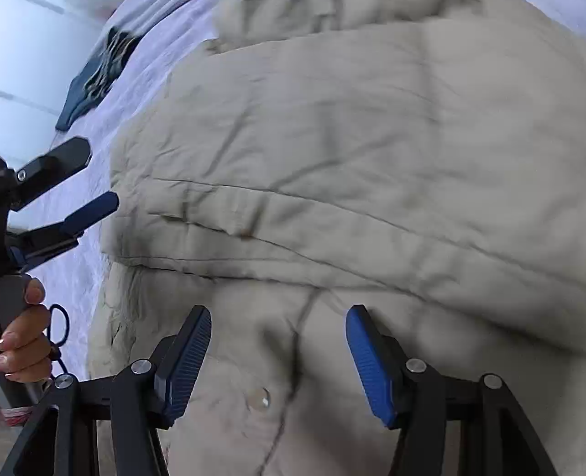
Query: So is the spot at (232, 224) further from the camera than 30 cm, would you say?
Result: no
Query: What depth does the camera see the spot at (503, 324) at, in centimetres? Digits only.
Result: 8.5
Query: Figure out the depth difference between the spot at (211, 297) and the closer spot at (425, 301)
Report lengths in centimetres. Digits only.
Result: 6.2
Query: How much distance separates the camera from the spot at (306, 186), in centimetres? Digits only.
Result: 13.9
